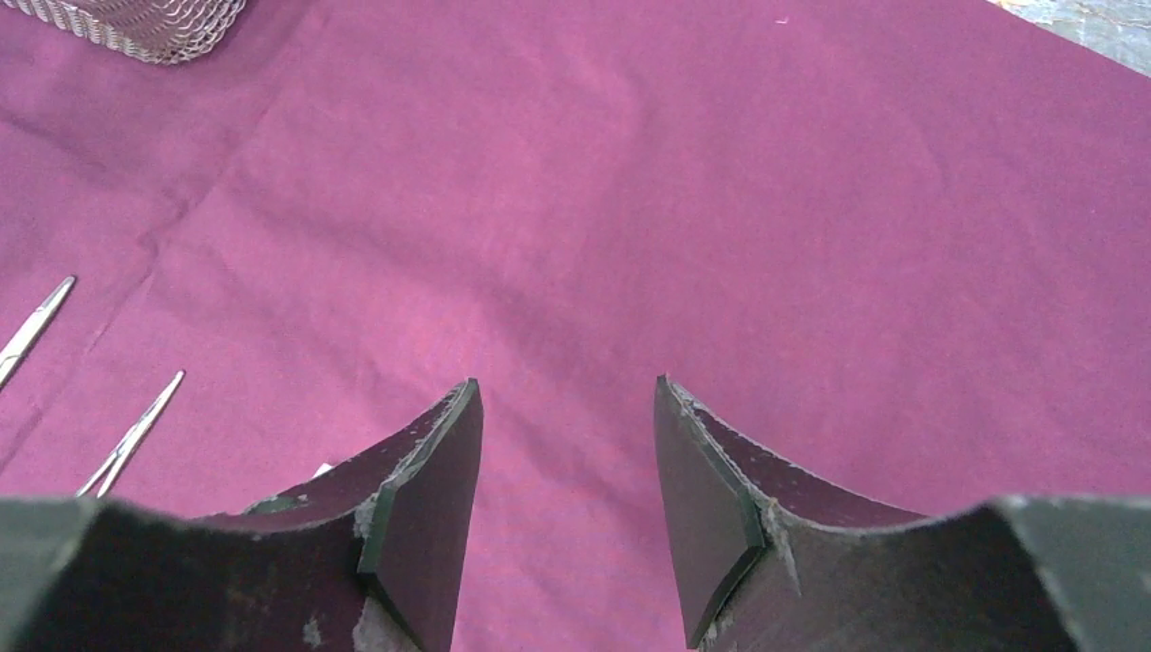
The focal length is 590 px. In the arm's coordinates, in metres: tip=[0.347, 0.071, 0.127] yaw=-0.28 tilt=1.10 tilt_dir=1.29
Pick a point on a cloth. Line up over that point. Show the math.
Cloth: at (785, 200)
Going straight down, the gripper lands at: (567, 420)
Offset right in the image ≈ 0.104 m
Offset up in the image ≈ 0.104 m
Image right, in the arm's axes = (cos(yaw), sin(yaw)) = (cos(-0.28), sin(-0.28)) = (0.961, -0.276)
Image up, in the arm's axes = (-sin(yaw), cos(yaw)) = (0.276, 0.961)
Move = offset right × image right + offset up × image up = 0.104 × (0.961, -0.276) + 0.104 × (0.276, 0.961) = (0.129, 0.071) m
New position = tip + move = (0.347, 0.071) + (0.129, 0.071) = (0.476, 0.142) m
Length of the move = √(0.129² + 0.071²) = 0.147 m
Already lined up (within 0.02 m)? 0.147 ≥ 0.02, so no
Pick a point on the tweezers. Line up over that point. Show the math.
Tweezers: at (109, 469)
Going straight down, the gripper lands at: (567, 420)
Offset right in the image ≈ -0.205 m
Offset up in the image ≈ -0.022 m
Image right, in the arm's axes = (cos(yaw), sin(yaw)) = (cos(-0.28), sin(-0.28)) = (0.961, -0.276)
Image up, in the arm's axes = (-sin(yaw), cos(yaw)) = (0.276, 0.961)
Move = offset right × image right + offset up × image up = -0.205 × (0.961, -0.276) + (-0.022) × (0.276, 0.961) = (-0.203, 0.035) m
New position = tip + move = (0.347, 0.071) + (-0.203, 0.035) = (0.144, 0.106) m
Length of the move = √((-0.203)² + 0.035²) = 0.206 m
Already lined up (within 0.02 m)? 0.206 ≥ 0.02, so no
